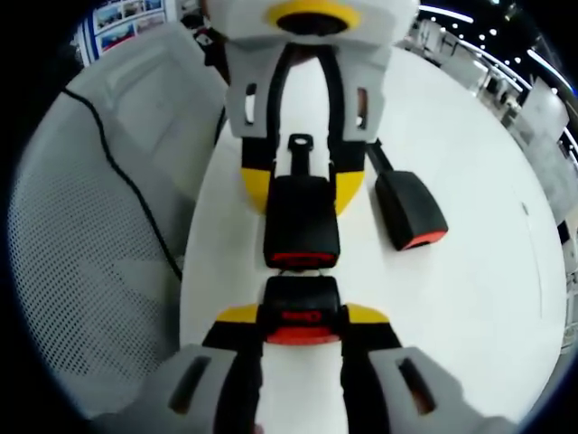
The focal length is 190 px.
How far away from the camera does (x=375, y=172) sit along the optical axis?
0.627 feet

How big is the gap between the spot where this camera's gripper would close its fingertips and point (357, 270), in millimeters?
53

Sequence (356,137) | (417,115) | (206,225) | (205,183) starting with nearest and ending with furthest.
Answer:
(356,137) → (206,225) → (205,183) → (417,115)

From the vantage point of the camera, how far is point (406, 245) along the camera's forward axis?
133mm

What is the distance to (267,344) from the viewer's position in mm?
117

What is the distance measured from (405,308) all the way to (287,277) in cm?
10.3

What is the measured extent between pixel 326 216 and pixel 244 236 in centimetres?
7.0

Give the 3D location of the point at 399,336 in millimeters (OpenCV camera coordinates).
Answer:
(84, 94, 116)

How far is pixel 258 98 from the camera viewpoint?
3.69 inches

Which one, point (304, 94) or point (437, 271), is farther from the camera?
point (304, 94)

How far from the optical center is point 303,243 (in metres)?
0.122

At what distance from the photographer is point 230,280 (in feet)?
0.453

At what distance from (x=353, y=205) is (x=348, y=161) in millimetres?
60

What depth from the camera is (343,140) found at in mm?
110

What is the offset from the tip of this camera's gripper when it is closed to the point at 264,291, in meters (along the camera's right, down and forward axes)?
(-0.028, -0.009, 0.010)

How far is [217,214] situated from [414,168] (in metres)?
0.229

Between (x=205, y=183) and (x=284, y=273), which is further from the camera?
(x=205, y=183)

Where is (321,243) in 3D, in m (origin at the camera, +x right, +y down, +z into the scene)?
(0.016, 0.015, 0.122)

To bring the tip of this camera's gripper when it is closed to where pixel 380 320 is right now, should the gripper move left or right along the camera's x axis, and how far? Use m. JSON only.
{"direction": "right", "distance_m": 0.039}

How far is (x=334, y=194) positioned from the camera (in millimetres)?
139

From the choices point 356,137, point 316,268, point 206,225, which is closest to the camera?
point 356,137

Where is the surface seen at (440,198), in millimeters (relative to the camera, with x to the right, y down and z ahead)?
(172, -27, 179)

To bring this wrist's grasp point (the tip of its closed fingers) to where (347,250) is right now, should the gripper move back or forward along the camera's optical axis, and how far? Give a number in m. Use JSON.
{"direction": "forward", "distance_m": 0.025}

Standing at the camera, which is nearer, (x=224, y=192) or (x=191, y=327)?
(x=191, y=327)

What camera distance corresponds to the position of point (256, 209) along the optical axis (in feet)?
0.545

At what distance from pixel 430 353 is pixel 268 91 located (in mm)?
234

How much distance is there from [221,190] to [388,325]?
0.176 metres
